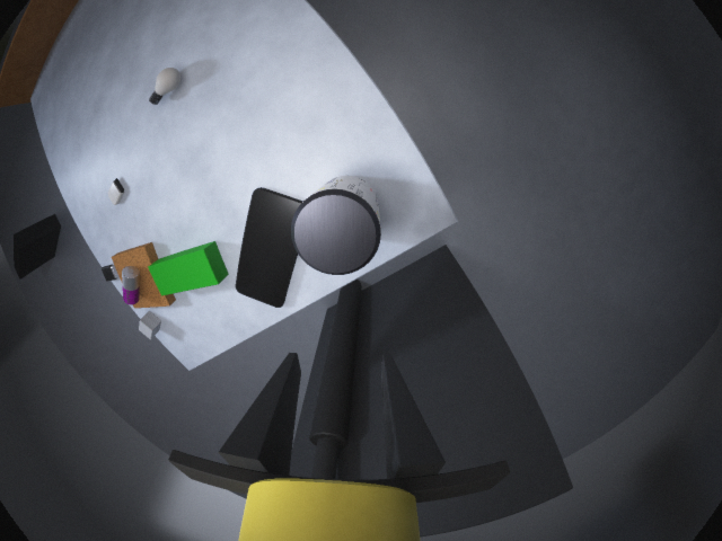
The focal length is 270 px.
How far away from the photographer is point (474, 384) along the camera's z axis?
0.491 meters

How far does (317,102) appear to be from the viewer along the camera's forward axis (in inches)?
9.98

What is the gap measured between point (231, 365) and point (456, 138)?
1.729 meters

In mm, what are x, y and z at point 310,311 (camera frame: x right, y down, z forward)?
(-241, 198, 1253)

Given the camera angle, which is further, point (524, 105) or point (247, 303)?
point (524, 105)

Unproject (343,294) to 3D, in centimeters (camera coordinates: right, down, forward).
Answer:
(-6.8, 9.5, 103.7)

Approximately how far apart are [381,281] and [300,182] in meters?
0.878

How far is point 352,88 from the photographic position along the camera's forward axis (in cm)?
24.6

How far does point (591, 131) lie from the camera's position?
2.544 feet

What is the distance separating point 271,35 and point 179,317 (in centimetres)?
46.5

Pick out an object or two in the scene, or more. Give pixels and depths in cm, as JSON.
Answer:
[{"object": "plug", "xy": [115, 192], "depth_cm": 28.8}, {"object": "box", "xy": [188, 269], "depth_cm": 31.9}, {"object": "block", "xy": [149, 325], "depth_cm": 38.3}, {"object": "can", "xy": [337, 227], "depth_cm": 20.5}, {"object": "phone", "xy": [267, 248], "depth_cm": 32.7}, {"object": "bulb", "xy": [165, 83], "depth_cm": 20.8}]

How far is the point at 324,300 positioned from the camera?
4.003 feet

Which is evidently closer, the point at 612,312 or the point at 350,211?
the point at 350,211

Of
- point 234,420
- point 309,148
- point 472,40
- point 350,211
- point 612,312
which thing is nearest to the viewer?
point 350,211

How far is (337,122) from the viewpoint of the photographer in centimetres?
26.4

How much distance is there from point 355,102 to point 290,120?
0.252 ft

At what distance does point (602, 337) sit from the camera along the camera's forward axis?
4.252ft

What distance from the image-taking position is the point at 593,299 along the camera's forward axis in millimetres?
1161
